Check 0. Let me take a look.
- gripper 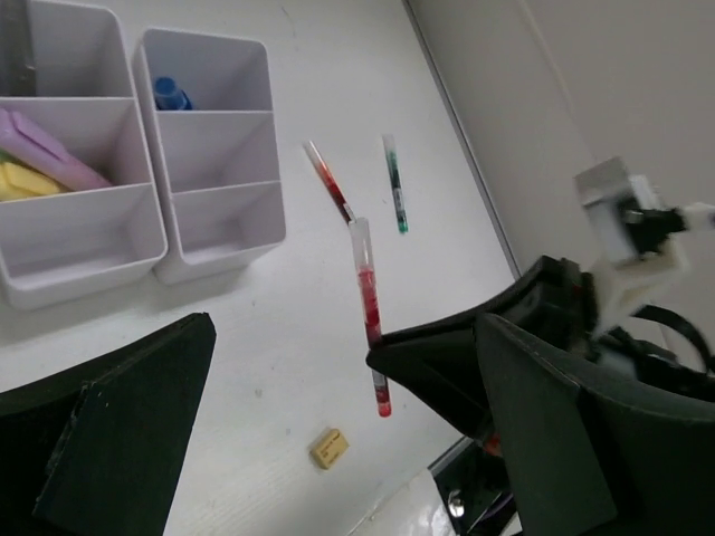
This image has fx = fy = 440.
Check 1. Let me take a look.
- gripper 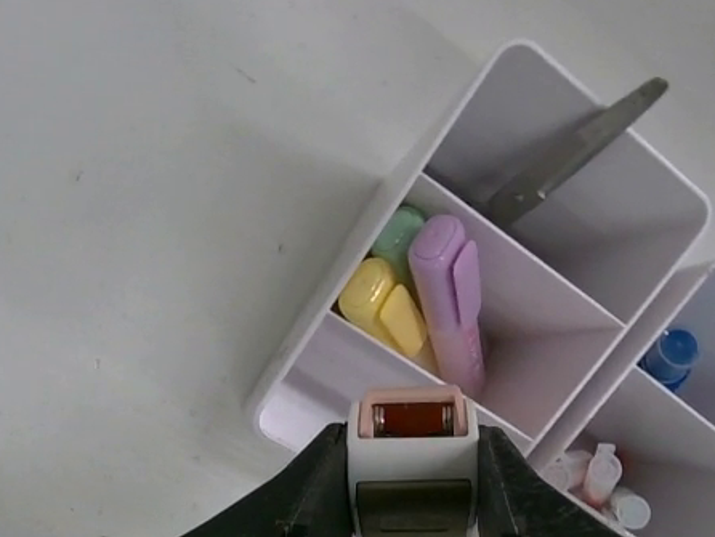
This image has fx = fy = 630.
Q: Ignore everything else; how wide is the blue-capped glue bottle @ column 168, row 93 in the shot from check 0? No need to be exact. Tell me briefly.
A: It measures about 2cm.
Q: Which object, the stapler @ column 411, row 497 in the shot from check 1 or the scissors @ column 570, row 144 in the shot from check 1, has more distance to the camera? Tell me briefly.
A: The scissors, by depth.
